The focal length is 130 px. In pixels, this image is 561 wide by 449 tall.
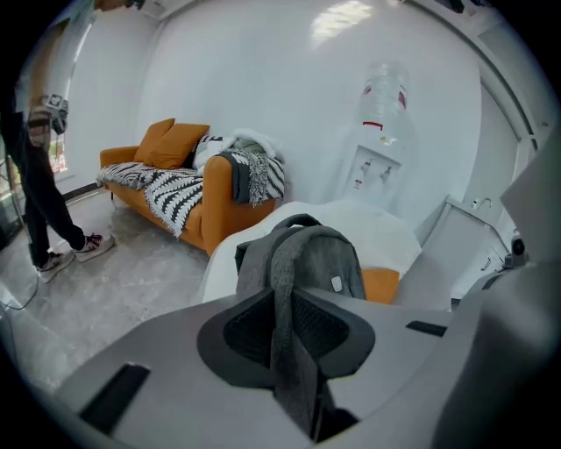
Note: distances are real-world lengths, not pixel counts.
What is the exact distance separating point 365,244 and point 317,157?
65.9 centimetres

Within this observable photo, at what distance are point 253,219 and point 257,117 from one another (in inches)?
31.51

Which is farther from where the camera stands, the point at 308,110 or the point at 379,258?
the point at 308,110

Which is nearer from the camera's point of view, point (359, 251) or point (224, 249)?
point (224, 249)

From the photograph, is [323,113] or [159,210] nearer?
[159,210]

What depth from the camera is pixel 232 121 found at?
842mm

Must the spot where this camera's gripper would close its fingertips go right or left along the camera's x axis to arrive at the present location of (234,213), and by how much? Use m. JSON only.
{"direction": "left", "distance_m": 0.162}

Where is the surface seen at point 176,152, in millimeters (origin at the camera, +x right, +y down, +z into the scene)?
(-763, -517, 743)

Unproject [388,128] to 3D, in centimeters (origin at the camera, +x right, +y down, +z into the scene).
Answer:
(53.1, -47.0, 46.3)

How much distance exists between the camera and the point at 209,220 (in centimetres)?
38.9

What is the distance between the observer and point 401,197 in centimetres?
77.4

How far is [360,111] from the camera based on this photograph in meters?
0.51

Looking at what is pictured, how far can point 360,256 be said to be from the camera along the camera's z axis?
16.77 inches

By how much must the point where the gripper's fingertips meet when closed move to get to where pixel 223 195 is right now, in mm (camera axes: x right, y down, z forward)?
(-177, -132, 250)

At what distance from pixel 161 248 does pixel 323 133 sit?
1.22 metres

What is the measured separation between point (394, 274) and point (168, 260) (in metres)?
1.01

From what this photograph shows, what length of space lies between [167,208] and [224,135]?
2.674 ft

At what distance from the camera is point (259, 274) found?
104 mm

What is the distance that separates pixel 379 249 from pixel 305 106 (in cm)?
94.4

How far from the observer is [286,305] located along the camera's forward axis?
95 mm

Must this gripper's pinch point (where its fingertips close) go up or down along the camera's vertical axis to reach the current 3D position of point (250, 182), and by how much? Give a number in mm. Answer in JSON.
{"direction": "up", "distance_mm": 186}

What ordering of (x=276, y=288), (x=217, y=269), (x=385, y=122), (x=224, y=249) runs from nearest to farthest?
(x=276, y=288) → (x=217, y=269) → (x=224, y=249) → (x=385, y=122)

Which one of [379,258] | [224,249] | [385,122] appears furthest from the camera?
[385,122]

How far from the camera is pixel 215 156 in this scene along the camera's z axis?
0.33 m

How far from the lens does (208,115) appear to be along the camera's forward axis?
2.790 feet

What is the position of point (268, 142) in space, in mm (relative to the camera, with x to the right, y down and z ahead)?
(-68, -420, 625)

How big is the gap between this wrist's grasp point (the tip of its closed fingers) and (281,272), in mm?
19
